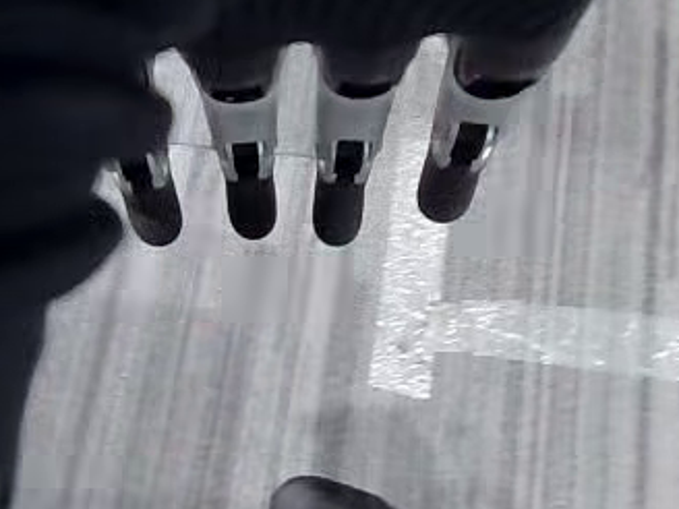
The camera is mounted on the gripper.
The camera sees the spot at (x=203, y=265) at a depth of 62.9cm.
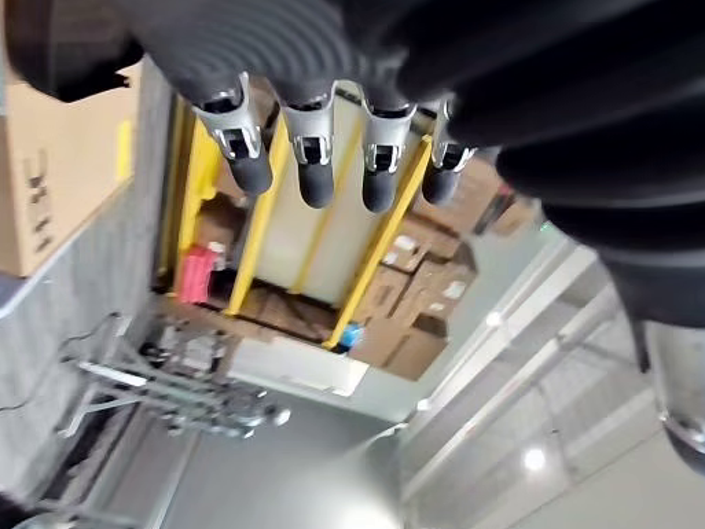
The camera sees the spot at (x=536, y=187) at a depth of 7.1cm.
